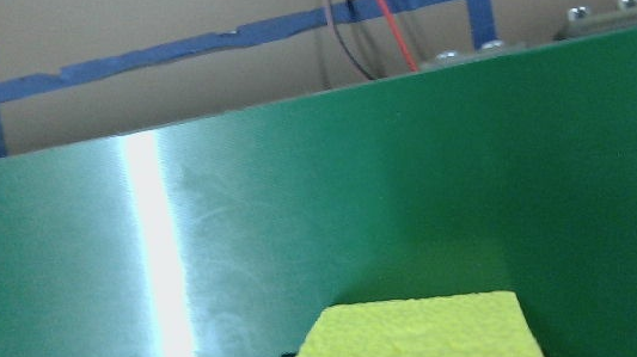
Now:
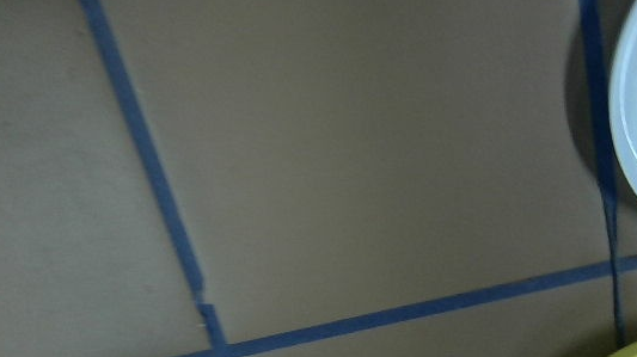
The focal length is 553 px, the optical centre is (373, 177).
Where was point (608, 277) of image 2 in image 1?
out of view
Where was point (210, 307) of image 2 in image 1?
out of view
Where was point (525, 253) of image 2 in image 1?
out of view
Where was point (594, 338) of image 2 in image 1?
out of view
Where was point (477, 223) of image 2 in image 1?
out of view
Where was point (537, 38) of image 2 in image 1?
out of view
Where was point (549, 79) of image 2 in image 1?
out of view
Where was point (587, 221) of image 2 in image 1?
out of view
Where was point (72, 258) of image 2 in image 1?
out of view
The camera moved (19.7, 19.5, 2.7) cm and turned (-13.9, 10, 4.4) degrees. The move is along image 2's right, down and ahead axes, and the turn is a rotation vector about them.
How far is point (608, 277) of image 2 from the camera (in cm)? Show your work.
Match in image 1: out of view, so can't triangulate
Depth ≈ 33.2 cm
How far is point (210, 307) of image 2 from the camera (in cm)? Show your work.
Match in image 1: out of view, so can't triangulate
Depth ≈ 32.6 cm
